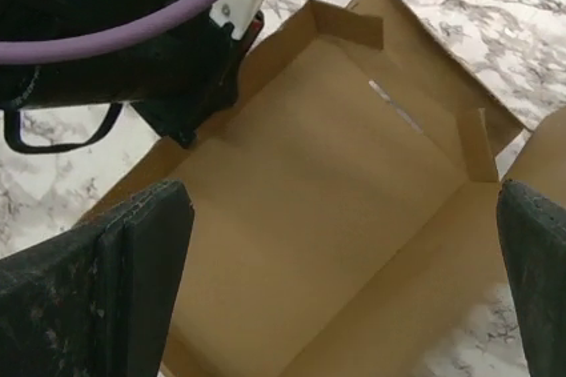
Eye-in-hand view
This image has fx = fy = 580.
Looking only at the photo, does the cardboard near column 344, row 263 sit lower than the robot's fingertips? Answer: yes
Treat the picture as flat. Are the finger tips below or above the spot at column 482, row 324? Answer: above
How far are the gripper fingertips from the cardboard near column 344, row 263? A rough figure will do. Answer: 13 in
